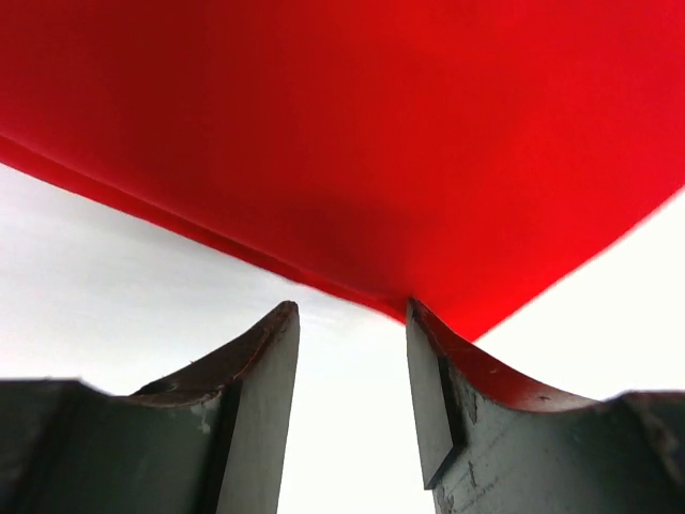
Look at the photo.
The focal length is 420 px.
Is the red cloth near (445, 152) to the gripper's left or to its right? right
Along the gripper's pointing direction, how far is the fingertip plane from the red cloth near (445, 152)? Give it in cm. 4.1
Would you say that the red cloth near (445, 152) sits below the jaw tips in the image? no
